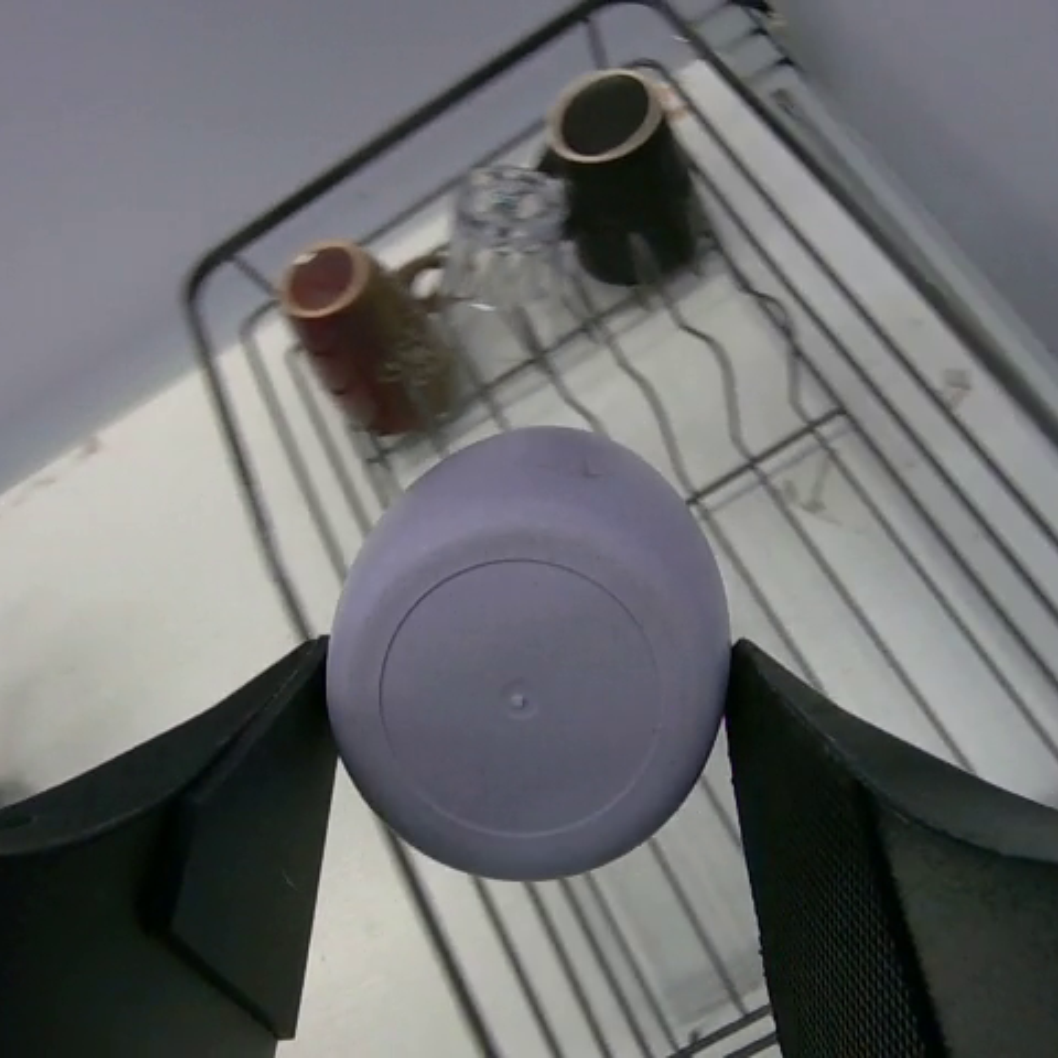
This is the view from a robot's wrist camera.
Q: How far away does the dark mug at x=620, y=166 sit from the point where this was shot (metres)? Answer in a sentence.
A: Looking through the camera, the dark mug at x=620, y=166 is about 0.373 metres away.
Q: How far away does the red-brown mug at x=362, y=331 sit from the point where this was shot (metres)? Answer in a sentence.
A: Looking through the camera, the red-brown mug at x=362, y=331 is about 0.385 metres away.
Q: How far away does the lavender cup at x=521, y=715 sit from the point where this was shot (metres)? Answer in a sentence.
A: Looking through the camera, the lavender cup at x=521, y=715 is about 0.116 metres away.
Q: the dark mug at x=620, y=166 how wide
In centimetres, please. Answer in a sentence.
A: The dark mug at x=620, y=166 is approximately 5.3 centimetres in width.
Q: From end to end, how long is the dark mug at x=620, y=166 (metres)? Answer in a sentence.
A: The overall length of the dark mug at x=620, y=166 works out to 0.077 metres.
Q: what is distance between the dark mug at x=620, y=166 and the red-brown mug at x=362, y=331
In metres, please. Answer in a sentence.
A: Going straight from the dark mug at x=620, y=166 to the red-brown mug at x=362, y=331 covers 0.133 metres.
